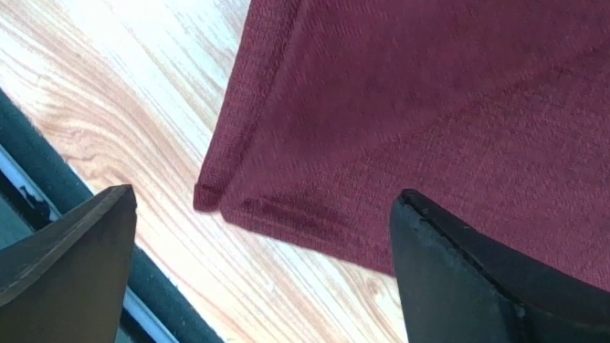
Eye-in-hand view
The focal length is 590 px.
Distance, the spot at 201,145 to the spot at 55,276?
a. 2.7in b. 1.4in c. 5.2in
c
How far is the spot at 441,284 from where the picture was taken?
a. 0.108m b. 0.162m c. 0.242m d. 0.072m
a
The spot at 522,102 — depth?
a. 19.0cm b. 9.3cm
a
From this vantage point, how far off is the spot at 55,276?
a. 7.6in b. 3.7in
b
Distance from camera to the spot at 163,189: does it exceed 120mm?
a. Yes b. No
a
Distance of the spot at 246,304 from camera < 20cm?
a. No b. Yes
a
